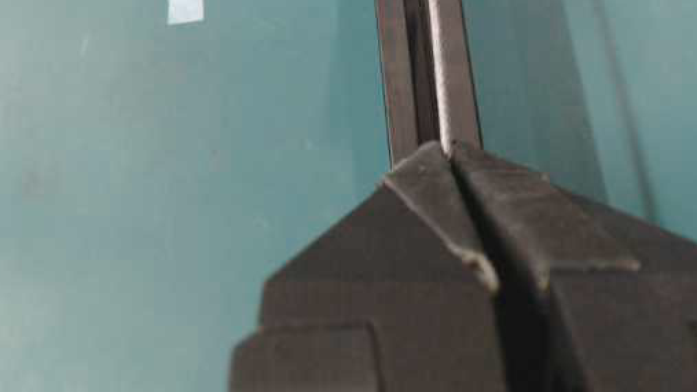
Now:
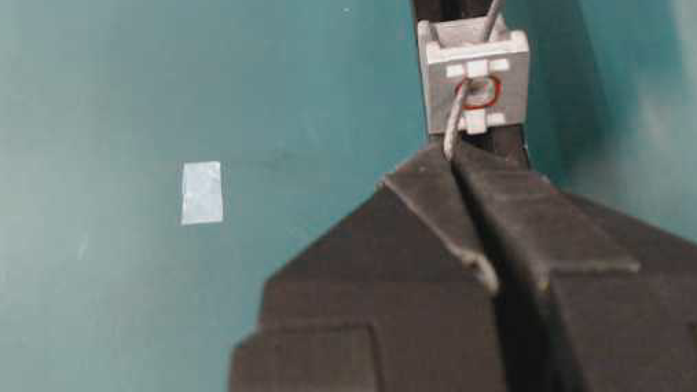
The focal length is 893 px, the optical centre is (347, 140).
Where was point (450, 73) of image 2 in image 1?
out of view
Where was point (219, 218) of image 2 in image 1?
[200, 17]
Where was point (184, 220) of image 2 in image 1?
[170, 21]
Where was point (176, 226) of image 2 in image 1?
[163, 27]
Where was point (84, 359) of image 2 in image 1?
[87, 135]
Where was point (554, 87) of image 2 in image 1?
out of view
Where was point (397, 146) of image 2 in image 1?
out of view
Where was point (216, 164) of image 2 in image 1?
out of view
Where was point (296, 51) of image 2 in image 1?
out of view
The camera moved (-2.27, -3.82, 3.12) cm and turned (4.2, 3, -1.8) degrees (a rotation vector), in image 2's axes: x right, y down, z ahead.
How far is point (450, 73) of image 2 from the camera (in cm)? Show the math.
In image 1: out of view, so can't triangulate
Estimated depth ≈ 17.0 cm
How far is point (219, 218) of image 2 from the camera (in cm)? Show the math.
In image 1: (200, 17)
Lens distortion: small
Corrected for the turn = (200, 17) rotated by (-4.2, -3, 1.8) degrees = (156, 77)
Shift in y = 77 − 218 = -141 px
Pixels from centre = 77 − 140 = -63 px
Depth = (focal length × move down − pixels from centre × move ahead) / shift = (893 × (-3.82) − (-63) × 3.12) / (-141) = (-3411.26 − (-196.56)) / (-141) = -3214.7 / (-141) = 22.8 cm
